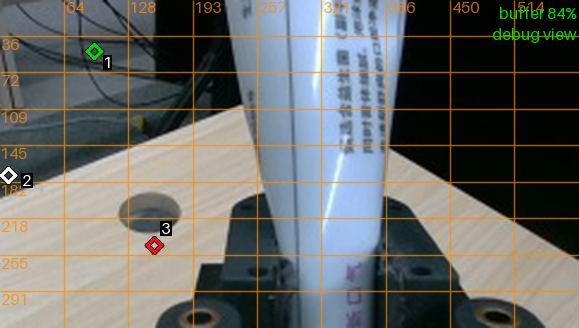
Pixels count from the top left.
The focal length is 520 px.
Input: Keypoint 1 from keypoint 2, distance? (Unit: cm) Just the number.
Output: 72
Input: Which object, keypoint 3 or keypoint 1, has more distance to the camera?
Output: keypoint 1
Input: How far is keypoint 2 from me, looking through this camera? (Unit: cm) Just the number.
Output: 136
